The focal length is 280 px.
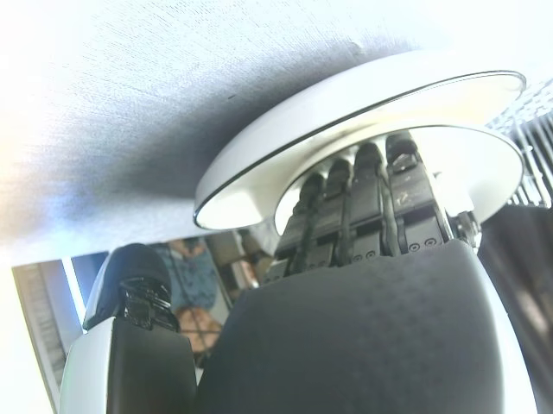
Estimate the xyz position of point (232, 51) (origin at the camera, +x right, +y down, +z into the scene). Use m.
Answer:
(-0.019, -0.050, 0.083)

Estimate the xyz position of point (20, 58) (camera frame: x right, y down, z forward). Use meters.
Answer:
(-0.061, -0.036, 0.060)

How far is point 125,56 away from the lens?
71 mm

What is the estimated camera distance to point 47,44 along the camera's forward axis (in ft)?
0.20

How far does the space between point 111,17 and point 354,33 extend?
0.236 ft

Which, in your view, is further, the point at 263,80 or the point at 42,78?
the point at 263,80

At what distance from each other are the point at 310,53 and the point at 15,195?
0.12 m

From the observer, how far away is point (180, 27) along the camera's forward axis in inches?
2.73

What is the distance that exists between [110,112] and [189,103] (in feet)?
0.08

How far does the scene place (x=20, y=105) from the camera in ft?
0.23

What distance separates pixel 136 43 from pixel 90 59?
1.2cm

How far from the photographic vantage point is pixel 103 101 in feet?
0.27

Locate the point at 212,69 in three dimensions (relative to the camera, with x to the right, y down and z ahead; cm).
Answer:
(-2.6, -4.6, 8.7)

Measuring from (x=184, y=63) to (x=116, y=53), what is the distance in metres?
0.02

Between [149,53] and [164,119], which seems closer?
[149,53]

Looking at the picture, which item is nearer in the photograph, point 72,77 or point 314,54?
point 72,77

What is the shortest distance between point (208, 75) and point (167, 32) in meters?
0.02

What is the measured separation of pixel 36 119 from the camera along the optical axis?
0.256 feet

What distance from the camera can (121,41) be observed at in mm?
67

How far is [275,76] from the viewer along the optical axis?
4.02 inches

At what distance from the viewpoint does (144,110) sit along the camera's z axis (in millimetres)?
93
